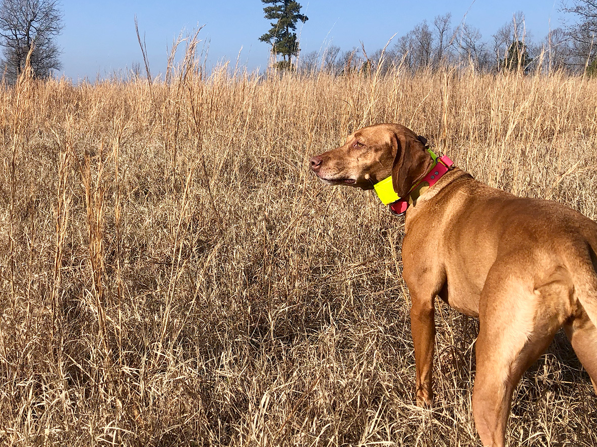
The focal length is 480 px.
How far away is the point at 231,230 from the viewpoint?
3.68 metres

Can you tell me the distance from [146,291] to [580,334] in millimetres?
2260

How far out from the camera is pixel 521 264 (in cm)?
152

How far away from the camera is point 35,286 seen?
8.45 ft

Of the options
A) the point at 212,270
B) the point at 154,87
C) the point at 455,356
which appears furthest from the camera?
the point at 154,87

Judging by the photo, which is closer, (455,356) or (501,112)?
(455,356)

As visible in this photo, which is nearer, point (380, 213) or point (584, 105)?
point (380, 213)

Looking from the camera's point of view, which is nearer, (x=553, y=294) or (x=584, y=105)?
(x=553, y=294)

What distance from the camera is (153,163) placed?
5098 millimetres

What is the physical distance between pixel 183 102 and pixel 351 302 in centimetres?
294

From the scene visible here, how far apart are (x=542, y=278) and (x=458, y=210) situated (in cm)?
70

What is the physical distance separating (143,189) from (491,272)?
12.5 feet

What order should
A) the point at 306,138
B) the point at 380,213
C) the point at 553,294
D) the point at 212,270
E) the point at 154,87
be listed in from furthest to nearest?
the point at 154,87 → the point at 306,138 → the point at 380,213 → the point at 212,270 → the point at 553,294

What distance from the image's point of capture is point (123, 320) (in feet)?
7.59

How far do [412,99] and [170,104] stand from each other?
3675 millimetres

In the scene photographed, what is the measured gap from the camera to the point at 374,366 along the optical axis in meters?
2.24

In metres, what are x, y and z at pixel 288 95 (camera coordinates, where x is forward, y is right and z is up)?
(6.75, -0.15, 1.77)

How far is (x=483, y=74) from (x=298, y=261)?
25.8 ft

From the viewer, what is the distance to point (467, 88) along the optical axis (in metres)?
7.93

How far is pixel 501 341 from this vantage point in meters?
1.47

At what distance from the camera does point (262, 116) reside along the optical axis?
21.8 feet

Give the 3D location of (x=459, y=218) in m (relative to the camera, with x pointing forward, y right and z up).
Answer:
(2.05, 0.65, 0.02)

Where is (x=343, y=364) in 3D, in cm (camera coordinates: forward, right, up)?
(226, 20, -66)
